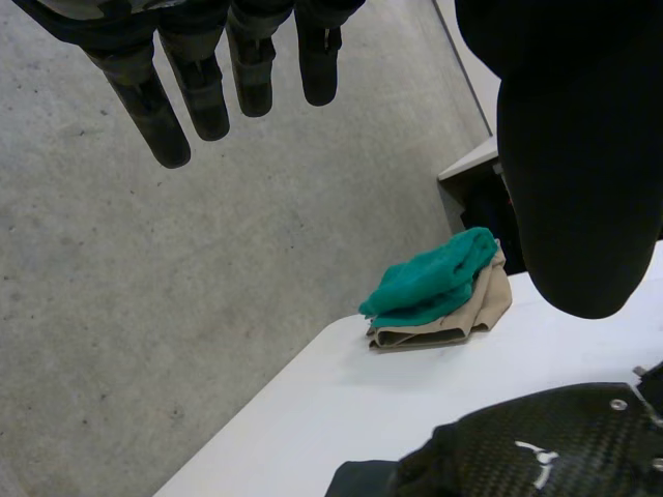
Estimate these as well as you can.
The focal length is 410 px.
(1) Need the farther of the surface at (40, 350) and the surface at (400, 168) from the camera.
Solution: surface at (400, 168)
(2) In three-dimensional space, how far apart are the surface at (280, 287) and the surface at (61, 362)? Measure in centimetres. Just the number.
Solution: 44.6
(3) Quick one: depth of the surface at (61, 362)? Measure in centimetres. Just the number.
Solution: 57.4
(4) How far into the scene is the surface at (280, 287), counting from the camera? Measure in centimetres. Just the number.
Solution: 92.3
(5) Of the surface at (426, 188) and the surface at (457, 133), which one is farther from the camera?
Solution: surface at (457, 133)
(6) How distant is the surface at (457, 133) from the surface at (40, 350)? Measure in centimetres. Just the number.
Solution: 203.7
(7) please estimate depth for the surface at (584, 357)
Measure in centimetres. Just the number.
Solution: 43.6
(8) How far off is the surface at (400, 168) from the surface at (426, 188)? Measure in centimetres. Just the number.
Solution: 18.6
